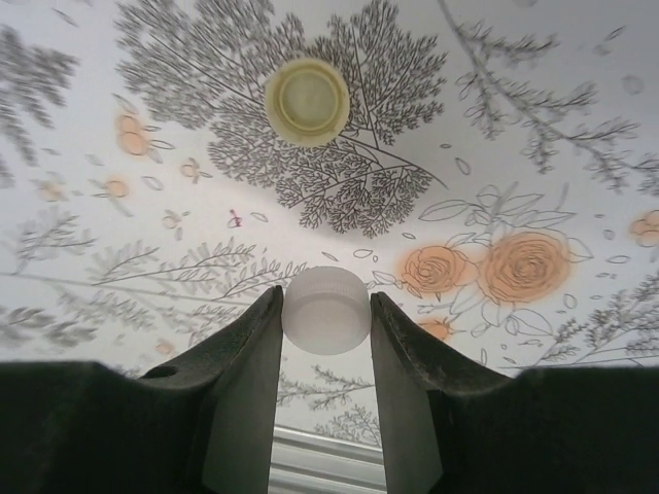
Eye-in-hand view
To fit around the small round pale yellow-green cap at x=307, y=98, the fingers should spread three centimetres.
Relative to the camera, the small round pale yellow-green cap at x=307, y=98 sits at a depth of fifteen centimetres.
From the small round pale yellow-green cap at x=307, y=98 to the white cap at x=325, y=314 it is eight centimetres.
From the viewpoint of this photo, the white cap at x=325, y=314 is fourteen centimetres away.
